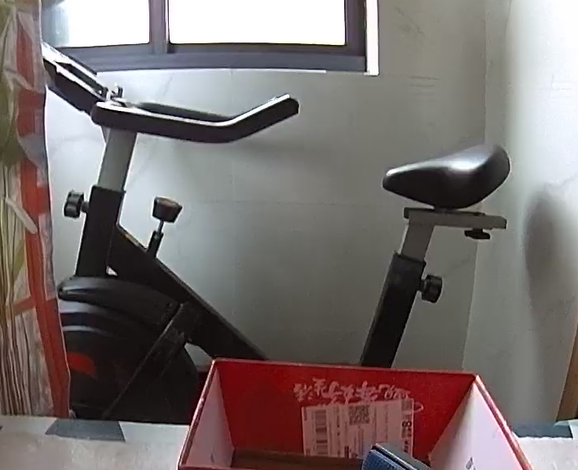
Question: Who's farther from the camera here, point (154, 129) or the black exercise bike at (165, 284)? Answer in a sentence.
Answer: Comparing the black exercise bike at (165, 284) and point (154, 129), the more distant object is the black exercise bike at (165, 284).

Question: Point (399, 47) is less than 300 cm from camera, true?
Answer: yep

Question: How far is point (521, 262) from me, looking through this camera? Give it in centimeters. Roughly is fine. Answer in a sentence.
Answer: From where the picture was taken, point (521, 262) is about 118 cm away.

